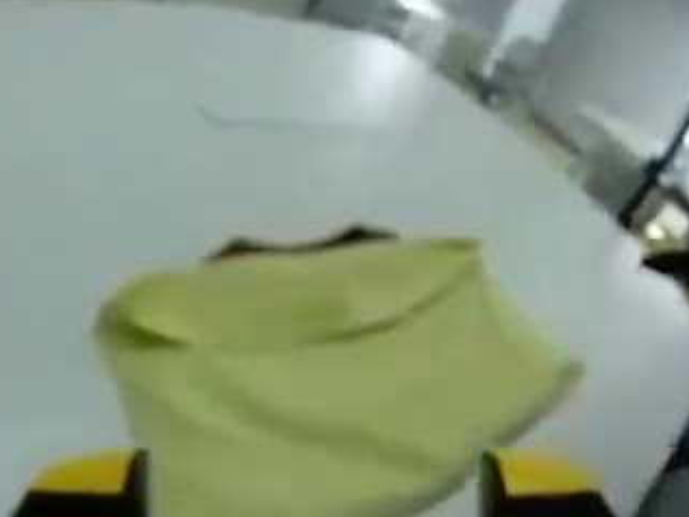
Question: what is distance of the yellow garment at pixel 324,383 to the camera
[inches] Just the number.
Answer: 11

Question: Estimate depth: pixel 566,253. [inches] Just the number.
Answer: 24

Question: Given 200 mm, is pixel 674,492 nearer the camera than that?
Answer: no

